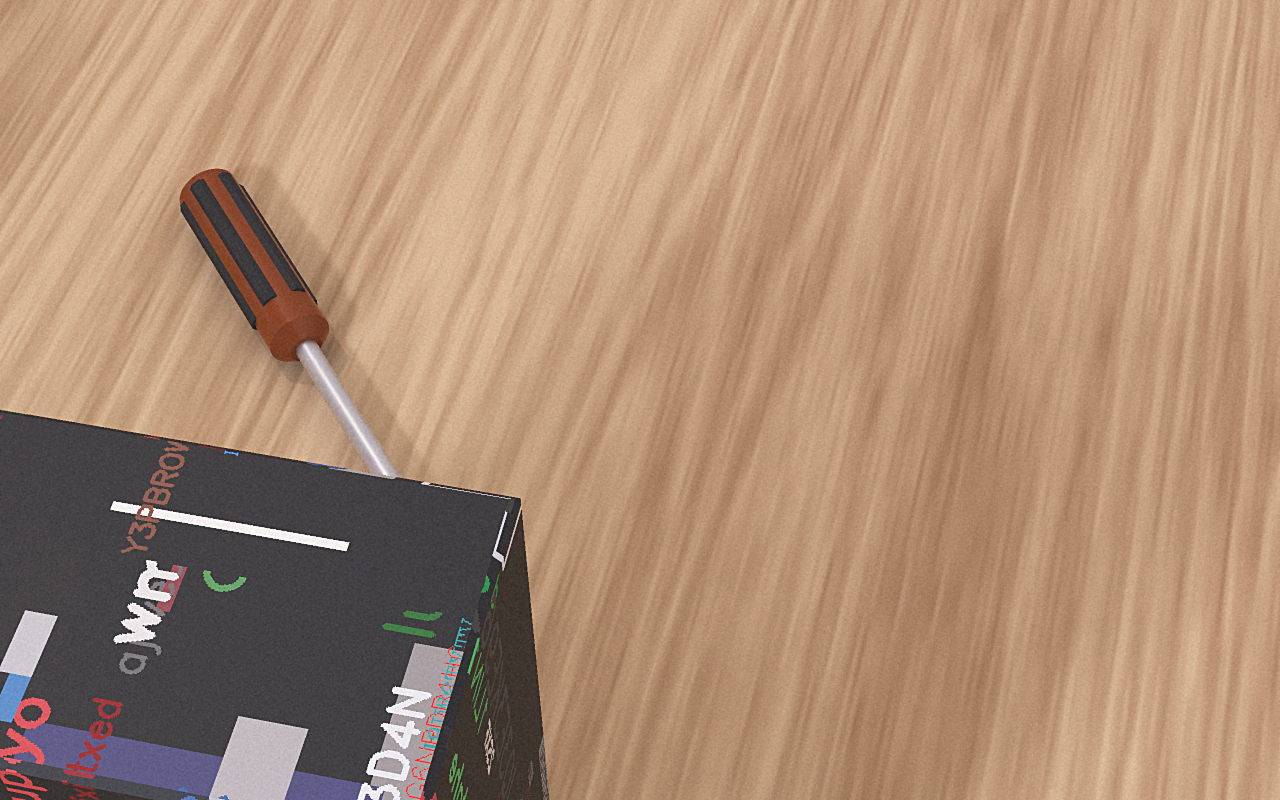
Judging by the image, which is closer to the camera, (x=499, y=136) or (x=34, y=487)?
(x=34, y=487)

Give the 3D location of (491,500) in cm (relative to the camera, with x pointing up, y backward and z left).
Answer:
(-0.9, -18.3, 1.3)

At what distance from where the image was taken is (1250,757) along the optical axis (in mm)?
361

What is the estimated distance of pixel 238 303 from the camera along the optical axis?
1.361 feet

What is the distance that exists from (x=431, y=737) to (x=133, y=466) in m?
0.039

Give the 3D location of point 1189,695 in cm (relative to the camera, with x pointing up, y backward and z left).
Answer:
(-5.2, -36.9, -9.8)

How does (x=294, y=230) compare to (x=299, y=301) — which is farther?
(x=294, y=230)

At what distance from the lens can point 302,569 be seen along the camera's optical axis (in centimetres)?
17.9

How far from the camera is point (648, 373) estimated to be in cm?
41.3

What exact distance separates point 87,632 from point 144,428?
0.776 feet

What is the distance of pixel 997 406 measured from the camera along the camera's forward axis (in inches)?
16.04

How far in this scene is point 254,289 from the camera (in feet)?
1.347

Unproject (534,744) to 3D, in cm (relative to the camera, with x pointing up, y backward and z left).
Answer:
(-3.6, -21.5, 1.1)

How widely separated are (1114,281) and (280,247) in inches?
6.72

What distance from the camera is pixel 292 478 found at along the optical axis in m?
0.184

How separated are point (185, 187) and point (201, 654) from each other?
0.269 metres

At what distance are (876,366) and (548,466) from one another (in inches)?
2.71

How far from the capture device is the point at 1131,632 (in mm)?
377

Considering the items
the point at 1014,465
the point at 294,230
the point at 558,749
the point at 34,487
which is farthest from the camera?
the point at 294,230

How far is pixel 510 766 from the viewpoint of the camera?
202 millimetres

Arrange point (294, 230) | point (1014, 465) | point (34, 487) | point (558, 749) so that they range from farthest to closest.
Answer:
point (294, 230)
point (1014, 465)
point (558, 749)
point (34, 487)

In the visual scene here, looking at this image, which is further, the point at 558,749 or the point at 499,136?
the point at 499,136

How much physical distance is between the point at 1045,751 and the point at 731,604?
6.2 centimetres
